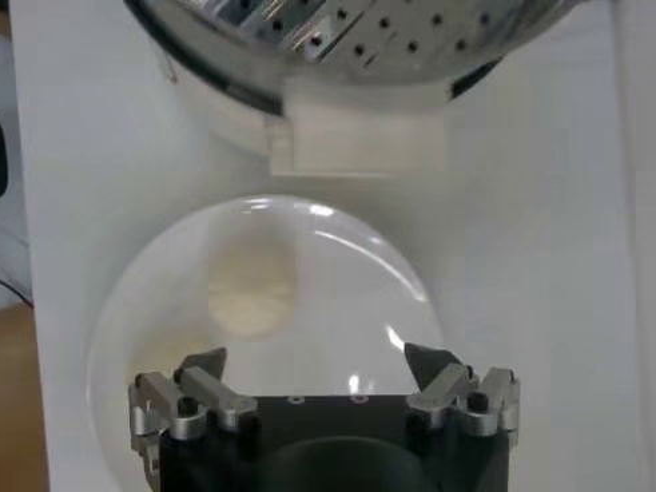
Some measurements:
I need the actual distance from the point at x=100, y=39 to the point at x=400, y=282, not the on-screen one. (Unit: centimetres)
34.8 centimetres
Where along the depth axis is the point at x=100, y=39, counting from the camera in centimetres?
38.0 centimetres
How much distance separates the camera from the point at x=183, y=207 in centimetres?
39.1 centimetres
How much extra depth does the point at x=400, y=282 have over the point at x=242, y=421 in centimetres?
26.5 centimetres
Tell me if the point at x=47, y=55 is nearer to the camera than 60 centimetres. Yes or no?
yes
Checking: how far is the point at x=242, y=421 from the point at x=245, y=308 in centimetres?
25.3 centimetres
